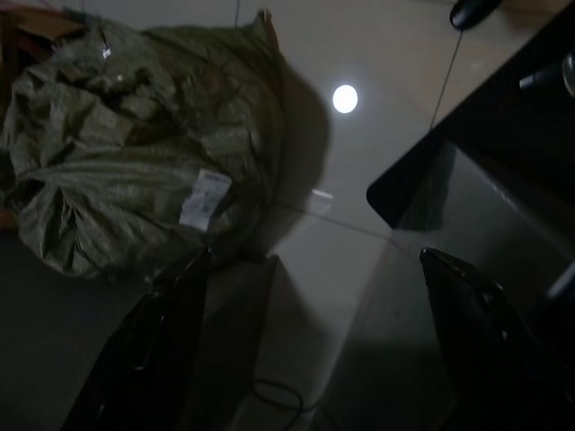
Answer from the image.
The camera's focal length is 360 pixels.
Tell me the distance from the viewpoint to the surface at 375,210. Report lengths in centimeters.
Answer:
About 95.8 cm
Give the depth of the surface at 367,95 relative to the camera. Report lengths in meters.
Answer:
About 0.893 m
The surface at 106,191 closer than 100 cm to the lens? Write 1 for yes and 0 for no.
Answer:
1
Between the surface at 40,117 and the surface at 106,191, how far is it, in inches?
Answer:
About 6.3 in
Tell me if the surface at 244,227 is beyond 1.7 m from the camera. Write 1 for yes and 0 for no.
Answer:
0
